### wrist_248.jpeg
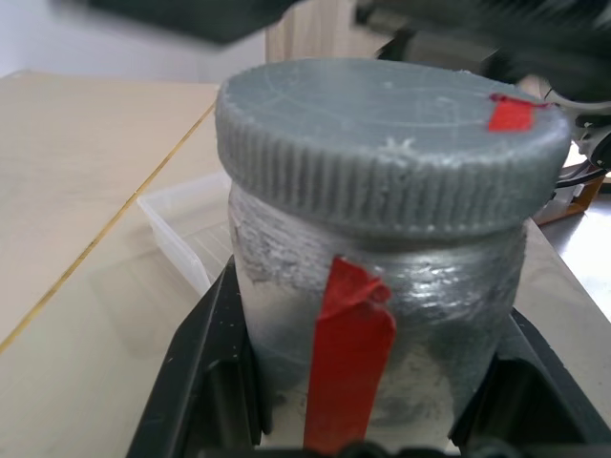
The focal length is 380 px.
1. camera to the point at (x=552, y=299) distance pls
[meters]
The depth is 0.281m.
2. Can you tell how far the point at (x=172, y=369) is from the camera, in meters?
The depth is 0.058m.
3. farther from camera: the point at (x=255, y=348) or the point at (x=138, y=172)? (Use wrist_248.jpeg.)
The point at (x=138, y=172) sits farther back.
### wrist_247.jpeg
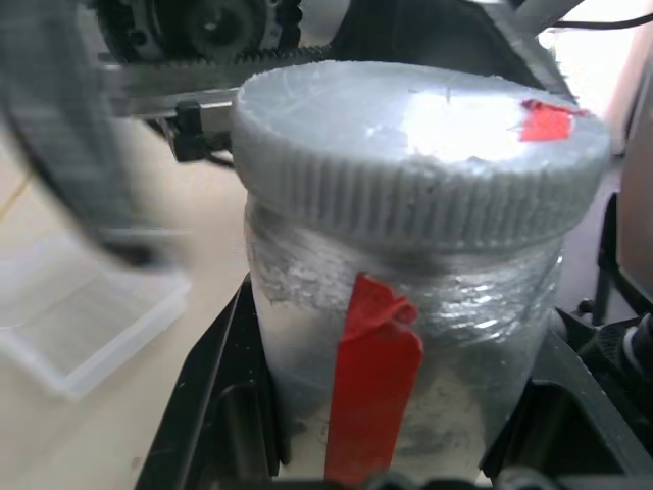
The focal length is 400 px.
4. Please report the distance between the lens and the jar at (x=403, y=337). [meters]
0.055m or so.
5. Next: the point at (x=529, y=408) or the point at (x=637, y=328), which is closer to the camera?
The point at (x=529, y=408) is closer to the camera.
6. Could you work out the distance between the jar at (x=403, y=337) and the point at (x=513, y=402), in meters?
roughly 0.023m
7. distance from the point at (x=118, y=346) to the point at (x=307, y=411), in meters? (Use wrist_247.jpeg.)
Around 0.240m, point to point.
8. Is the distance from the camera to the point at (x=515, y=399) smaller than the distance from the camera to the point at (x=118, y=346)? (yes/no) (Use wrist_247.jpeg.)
yes
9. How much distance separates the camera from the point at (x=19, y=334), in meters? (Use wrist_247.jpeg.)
Maybe 0.265m.
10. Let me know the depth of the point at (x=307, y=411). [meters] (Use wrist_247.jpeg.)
It's 0.061m away.
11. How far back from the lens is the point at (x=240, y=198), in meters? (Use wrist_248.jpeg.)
The camera is 0.058m from the point at (x=240, y=198).
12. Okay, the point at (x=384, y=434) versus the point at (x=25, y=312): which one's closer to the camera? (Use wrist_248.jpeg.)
It's the point at (x=384, y=434).
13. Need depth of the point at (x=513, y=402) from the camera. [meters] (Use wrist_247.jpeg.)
Approximately 0.061m.
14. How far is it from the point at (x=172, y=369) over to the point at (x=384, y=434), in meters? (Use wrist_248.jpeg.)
Straight line: 0.036m.
